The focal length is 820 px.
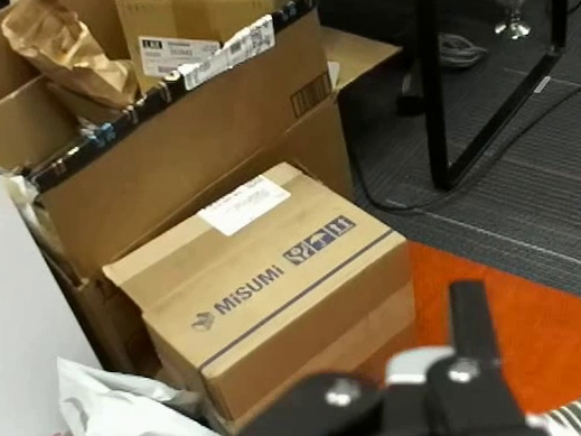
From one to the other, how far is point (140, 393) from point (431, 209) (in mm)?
595

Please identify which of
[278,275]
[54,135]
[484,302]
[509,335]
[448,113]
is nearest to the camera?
[484,302]

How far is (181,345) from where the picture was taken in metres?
0.884

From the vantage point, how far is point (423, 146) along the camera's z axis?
1400 millimetres

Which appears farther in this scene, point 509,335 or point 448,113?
point 448,113

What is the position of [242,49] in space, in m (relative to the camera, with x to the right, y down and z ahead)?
(-0.055, -0.203, 1.016)

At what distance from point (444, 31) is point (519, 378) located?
2.823 ft

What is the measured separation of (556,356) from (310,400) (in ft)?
3.200

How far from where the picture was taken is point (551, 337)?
1.042 metres

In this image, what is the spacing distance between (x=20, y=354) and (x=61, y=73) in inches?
14.52

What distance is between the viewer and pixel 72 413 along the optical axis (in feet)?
2.653

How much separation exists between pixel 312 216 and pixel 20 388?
368mm

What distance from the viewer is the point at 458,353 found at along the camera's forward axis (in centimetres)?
12.9

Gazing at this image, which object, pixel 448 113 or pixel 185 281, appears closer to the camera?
pixel 185 281

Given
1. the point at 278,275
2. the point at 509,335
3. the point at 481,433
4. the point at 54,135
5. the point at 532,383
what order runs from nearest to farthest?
the point at 481,433 < the point at 278,275 < the point at 532,383 < the point at 509,335 < the point at 54,135

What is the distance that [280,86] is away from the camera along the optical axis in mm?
1088

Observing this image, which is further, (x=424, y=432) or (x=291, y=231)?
(x=291, y=231)

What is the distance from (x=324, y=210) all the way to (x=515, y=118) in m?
0.563

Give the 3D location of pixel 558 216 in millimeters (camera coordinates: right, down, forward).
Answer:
(405, -2, 1206)

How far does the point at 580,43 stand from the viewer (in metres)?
1.553

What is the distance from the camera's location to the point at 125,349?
104.4 cm

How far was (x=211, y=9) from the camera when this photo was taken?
42.18 inches

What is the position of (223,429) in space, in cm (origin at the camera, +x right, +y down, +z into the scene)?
(-7.0, 22.9, 89.9)
